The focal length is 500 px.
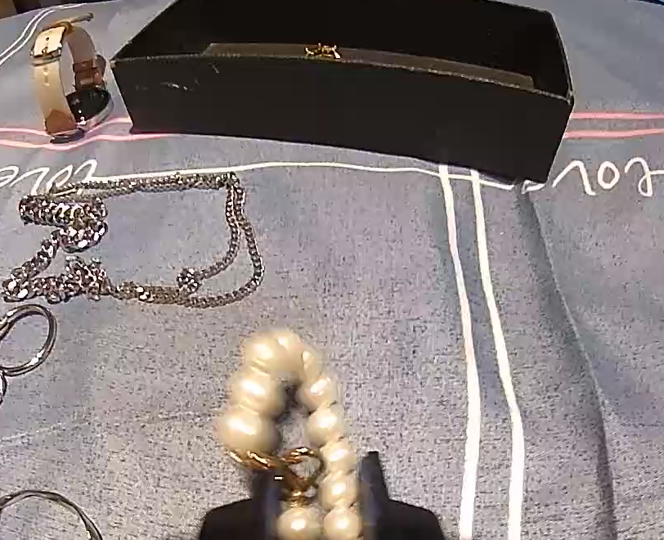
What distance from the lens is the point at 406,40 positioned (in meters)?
0.253

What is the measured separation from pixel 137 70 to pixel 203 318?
0.122 metres

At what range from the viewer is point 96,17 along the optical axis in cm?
31.2

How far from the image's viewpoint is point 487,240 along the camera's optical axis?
6.91 inches

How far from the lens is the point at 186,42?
10.14 inches

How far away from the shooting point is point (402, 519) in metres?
0.092

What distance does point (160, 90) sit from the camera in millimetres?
207

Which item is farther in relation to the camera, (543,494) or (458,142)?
(458,142)

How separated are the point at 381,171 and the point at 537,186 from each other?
65 millimetres

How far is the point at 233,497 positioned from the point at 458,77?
0.515 ft

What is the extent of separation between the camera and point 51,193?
0.675ft

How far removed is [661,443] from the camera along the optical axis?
0.116m

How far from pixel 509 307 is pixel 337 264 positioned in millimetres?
59

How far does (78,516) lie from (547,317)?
0.502 ft

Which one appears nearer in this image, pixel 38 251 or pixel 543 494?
pixel 543 494

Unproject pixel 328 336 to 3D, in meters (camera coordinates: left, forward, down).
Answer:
(0.001, 0.151, 0.020)

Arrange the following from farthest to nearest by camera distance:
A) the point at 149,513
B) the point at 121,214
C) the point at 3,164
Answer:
the point at 3,164 > the point at 121,214 > the point at 149,513

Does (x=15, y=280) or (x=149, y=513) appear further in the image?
(x=15, y=280)

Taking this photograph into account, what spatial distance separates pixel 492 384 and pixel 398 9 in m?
0.200

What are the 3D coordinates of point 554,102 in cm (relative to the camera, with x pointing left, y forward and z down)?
(-8.1, 16.6, -6.4)

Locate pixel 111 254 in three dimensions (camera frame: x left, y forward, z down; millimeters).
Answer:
(84, 181, -8)

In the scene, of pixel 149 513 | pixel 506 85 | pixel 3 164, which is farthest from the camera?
pixel 3 164

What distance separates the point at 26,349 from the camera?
0.499ft
